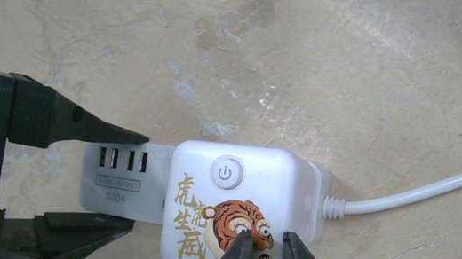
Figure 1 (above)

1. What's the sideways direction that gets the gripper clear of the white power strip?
Right
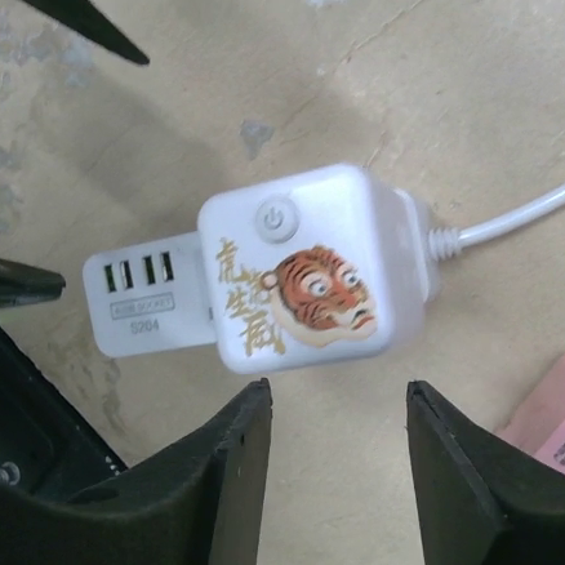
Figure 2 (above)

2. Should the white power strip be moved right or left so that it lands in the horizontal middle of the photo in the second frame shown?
Right
